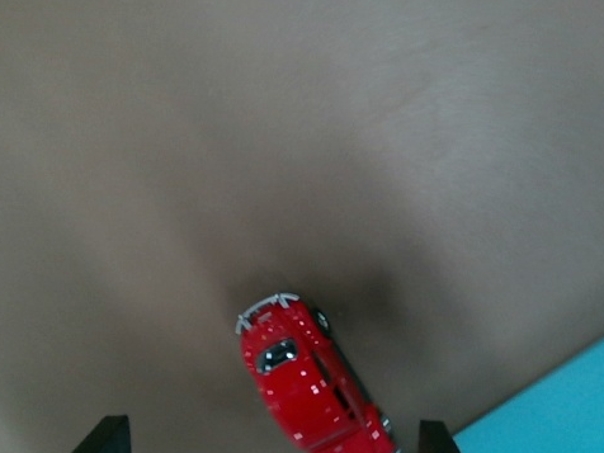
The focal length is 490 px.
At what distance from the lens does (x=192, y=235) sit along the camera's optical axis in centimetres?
27.0

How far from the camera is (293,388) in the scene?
228 mm

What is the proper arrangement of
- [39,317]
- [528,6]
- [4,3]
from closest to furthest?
[528,6], [4,3], [39,317]

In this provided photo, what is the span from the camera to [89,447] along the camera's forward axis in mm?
127

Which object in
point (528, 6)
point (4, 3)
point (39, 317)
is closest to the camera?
point (528, 6)

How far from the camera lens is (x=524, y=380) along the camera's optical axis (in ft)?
0.841

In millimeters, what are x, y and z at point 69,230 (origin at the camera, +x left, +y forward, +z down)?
(132, 280, 2)

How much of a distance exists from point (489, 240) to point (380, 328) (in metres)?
0.073

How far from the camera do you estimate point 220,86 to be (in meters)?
0.256

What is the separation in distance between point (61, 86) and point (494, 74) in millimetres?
223

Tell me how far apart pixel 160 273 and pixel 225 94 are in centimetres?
10.4

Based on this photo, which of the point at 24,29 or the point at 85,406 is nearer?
the point at 24,29

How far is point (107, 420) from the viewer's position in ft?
0.462

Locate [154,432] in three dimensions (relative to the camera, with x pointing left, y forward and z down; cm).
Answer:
(9.0, 29.3, 12.5)

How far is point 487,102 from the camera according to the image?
0.783 ft

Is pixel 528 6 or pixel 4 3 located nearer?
pixel 528 6

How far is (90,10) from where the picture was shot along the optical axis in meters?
0.259

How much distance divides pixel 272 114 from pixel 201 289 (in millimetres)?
103

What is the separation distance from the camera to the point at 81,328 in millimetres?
289

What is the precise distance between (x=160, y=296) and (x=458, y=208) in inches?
6.69

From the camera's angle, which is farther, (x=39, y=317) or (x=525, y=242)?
(x=39, y=317)

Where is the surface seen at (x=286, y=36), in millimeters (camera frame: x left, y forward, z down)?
(8, 248, -94)

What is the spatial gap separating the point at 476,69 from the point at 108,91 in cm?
18.8
